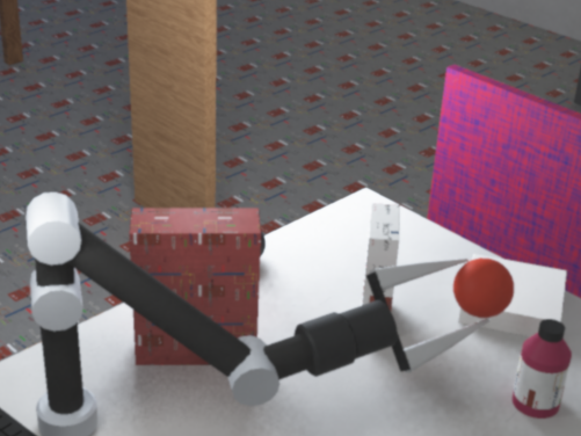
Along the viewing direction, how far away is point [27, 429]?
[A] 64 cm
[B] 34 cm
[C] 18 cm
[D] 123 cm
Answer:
[D]
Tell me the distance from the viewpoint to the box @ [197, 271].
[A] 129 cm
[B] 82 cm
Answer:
[A]
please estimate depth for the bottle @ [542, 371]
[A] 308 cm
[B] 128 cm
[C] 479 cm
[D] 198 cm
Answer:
[B]
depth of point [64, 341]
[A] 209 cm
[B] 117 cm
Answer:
[B]
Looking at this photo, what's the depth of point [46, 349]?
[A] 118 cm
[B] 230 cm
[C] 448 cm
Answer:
[A]
